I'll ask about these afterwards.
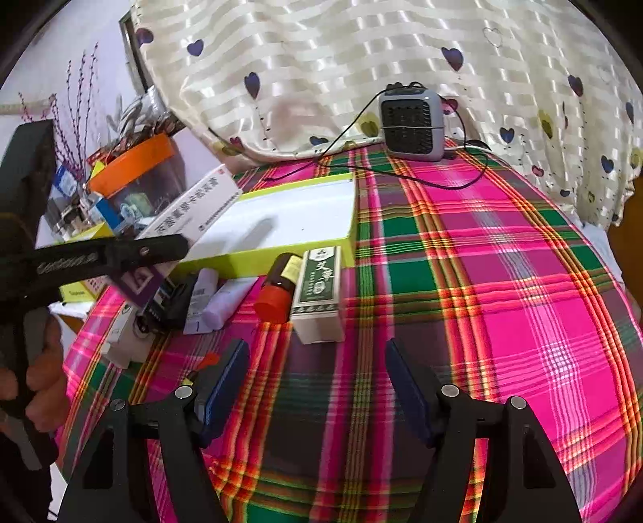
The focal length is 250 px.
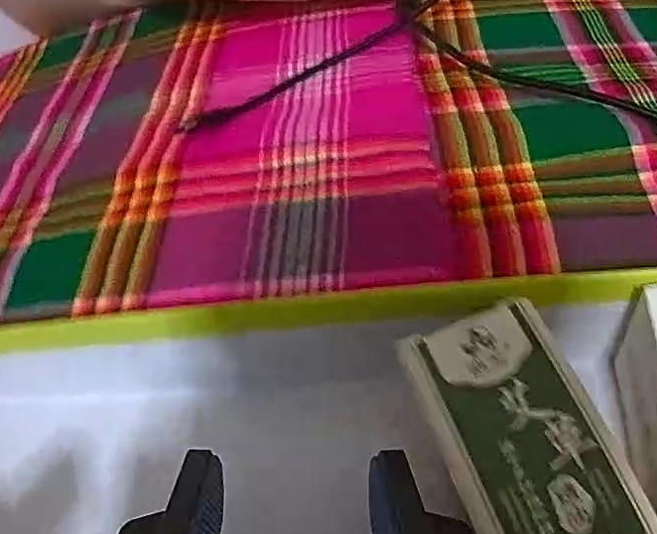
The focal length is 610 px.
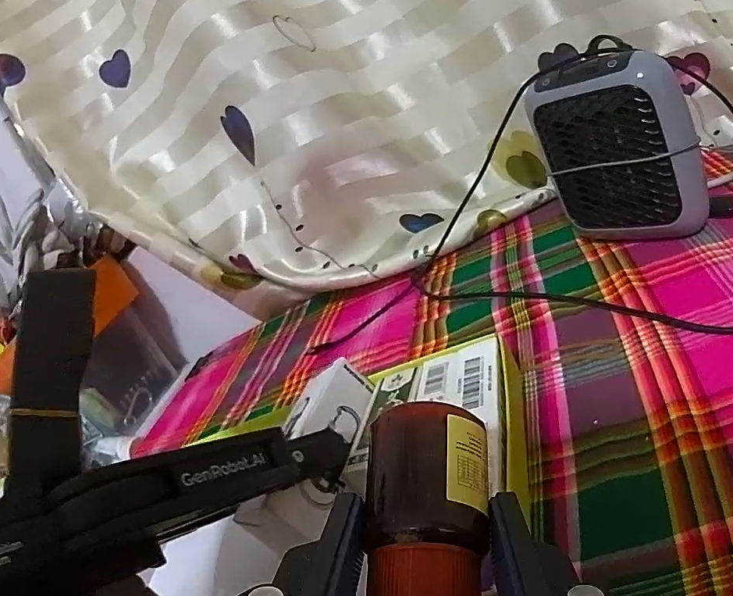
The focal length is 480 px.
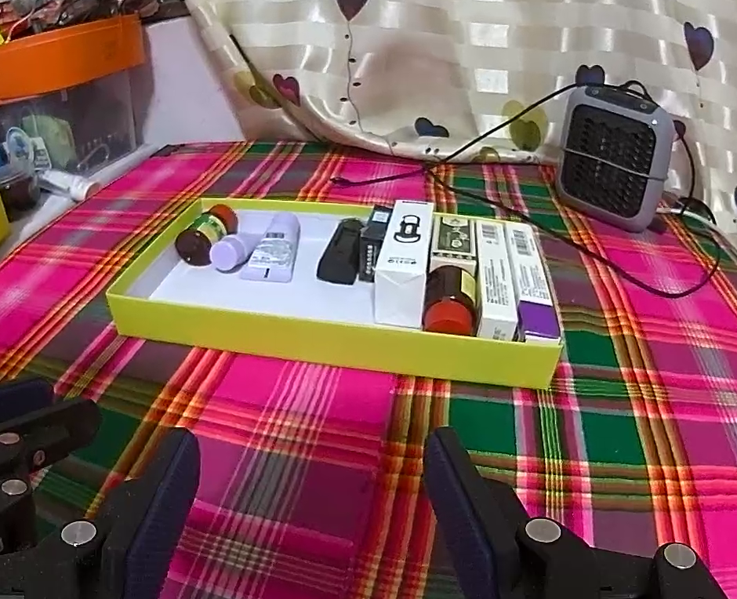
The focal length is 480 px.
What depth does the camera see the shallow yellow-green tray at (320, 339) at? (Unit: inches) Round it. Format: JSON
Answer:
{"result_in": 10}
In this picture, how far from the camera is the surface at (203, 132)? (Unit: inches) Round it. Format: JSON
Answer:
{"result_in": 26}
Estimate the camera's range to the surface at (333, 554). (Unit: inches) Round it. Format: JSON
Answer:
{"result_in": 7}
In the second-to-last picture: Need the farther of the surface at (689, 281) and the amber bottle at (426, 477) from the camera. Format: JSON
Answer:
{"result": "surface at (689, 281)"}
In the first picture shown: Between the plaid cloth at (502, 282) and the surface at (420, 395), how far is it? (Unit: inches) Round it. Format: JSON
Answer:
{"result_in": 6}
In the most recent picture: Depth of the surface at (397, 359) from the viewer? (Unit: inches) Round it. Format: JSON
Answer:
{"result_in": 10}
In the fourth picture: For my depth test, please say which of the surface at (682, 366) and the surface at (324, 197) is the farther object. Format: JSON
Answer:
{"result": "surface at (324, 197)"}
